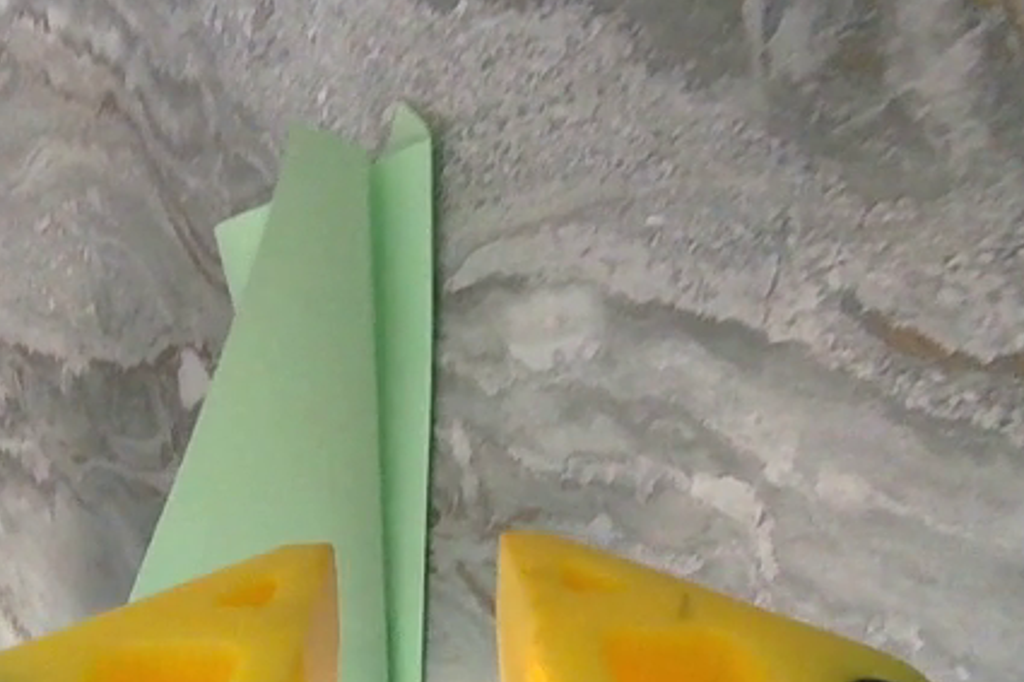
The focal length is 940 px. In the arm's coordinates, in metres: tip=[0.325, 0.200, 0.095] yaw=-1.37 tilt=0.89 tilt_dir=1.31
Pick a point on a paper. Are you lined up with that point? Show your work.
Paper: pixel (348, 490)
Where the gripper would land, going straight down: (789, 419)
Gap right in the image ≈ -0.093 m
Gap up in the image ≈ -0.033 m
Image right, in the arm's axes = (cos(yaw), sin(yaw)) = (cos(-1.37), sin(-1.37)) = (0.199, -0.980)
Image up, in the arm's axes = (-sin(yaw), cos(yaw)) = (0.980, 0.199)
Move = gap right · image right + gap up · image up = -0.093 · (0.199, -0.980) + (-0.033) · (0.980, 0.199) = (-0.051, 0.085) m
Goal = tip + move = (0.325, 0.200) + (-0.051, 0.085) = (0.274, 0.285) m
Distance to move = √((-0.051)² + 0.085²) = 0.099 m
Lined up (within 0.02 m)? 0.099 ≥ 0.02, so no
